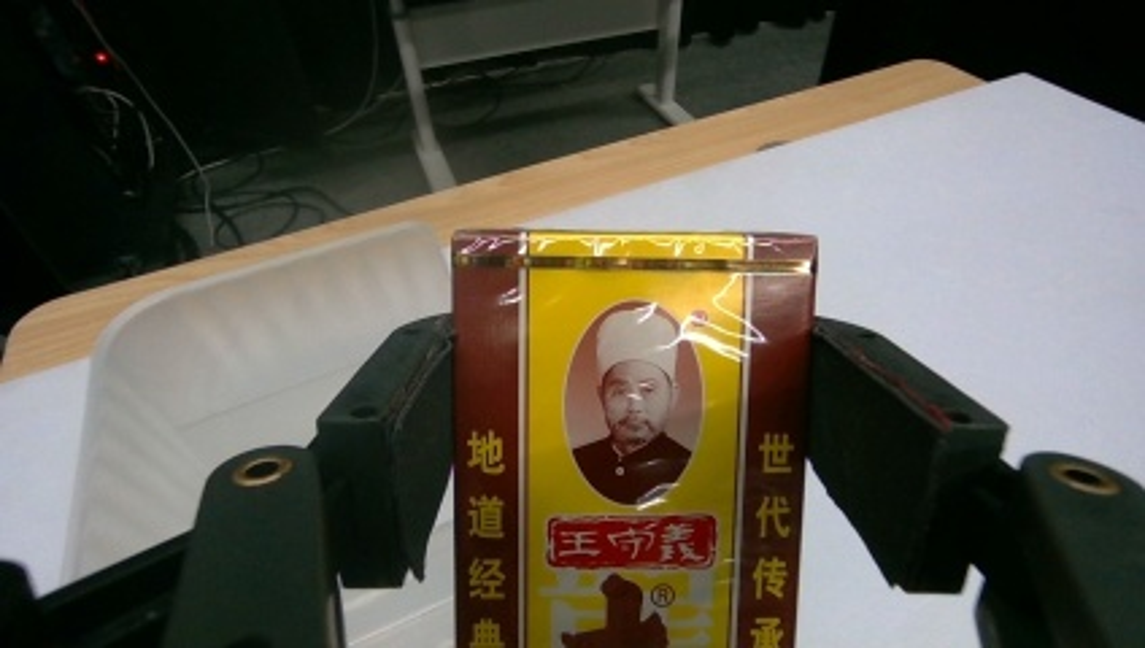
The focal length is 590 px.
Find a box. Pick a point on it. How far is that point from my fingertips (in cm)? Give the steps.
Where the fingertips would meet: at (622, 363), depth ≈ 11.4 cm
Box: at (633, 333), depth ≈ 9.0 cm
Ahead = object depth - fingertip depth = 9.0 - 11.4 = -2.4 cm
Right of the fingertips ≈ 0.0 cm
Down from the fingertips ≈ -0.6 cm
Distance = √(ahead² + right² + down²) = √((-2.4)² + 0.0² + (-0.6)²) = 2.5 cm
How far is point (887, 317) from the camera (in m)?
0.324
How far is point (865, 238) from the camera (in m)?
0.369
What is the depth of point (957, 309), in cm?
32.6
